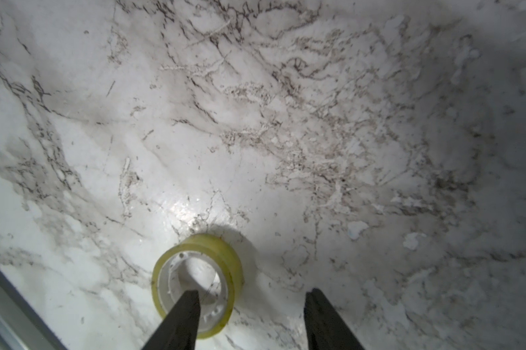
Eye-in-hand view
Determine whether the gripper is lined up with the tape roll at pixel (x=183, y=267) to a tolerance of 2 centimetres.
no

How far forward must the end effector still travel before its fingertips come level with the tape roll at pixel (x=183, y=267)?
approximately 0.027 metres

